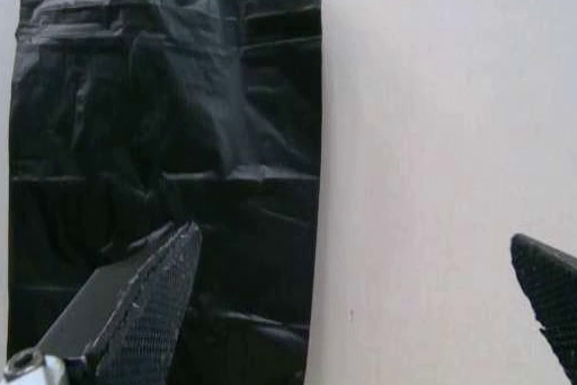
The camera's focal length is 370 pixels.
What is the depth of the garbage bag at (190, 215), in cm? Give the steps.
Actual span ≈ 32.6 cm
Endpoints: (10, 213), (316, 217)
Apparent span = √((316 - 10)² + (217 - 213)²) = 306 px
Distance from the camera = focal length · actual span / apparent span = 370 · 32.6 / 306 = 39.4 cm
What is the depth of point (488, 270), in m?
0.385
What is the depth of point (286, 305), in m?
0.381
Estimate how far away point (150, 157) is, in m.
0.381
